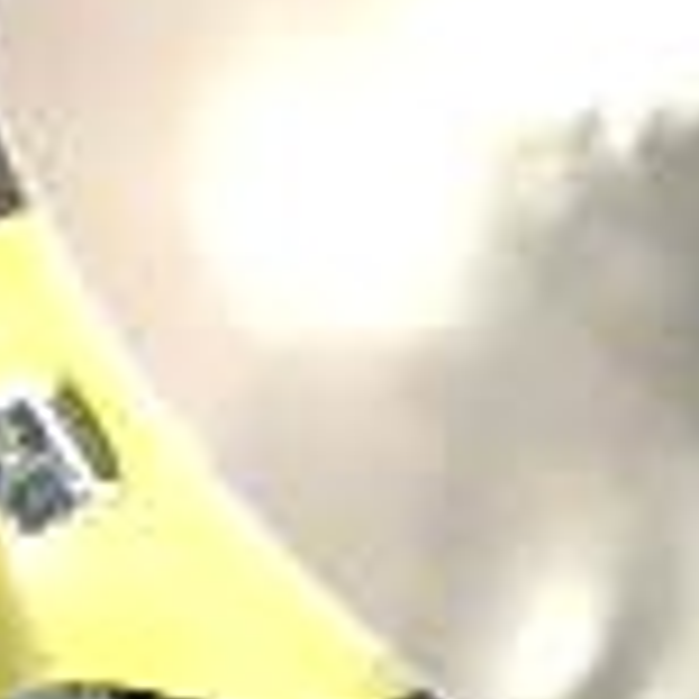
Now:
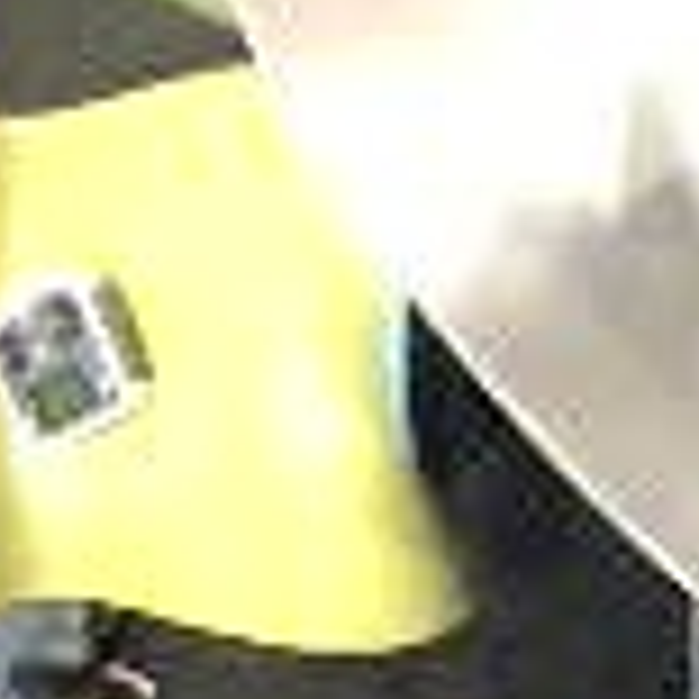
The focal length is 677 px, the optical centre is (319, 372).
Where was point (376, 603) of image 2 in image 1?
[364, 665]
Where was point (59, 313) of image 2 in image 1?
[21, 422]
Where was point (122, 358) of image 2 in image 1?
[88, 458]
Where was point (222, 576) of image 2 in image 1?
[213, 654]
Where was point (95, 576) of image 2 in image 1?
[93, 662]
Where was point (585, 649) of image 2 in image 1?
hidden
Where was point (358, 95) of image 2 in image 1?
[189, 340]
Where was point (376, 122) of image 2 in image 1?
[209, 367]
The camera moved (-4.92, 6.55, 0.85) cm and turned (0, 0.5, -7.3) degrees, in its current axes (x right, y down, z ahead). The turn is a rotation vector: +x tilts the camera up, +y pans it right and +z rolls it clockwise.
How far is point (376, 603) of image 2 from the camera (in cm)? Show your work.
Same point in image 1: (364, 665)
Lens distortion: too large to triangulate
Depth ≈ 54.3 cm
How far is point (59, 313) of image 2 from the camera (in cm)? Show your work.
Same point in image 1: (21, 422)
Lens distortion: too large to triangulate
Depth ≈ 60.8 cm
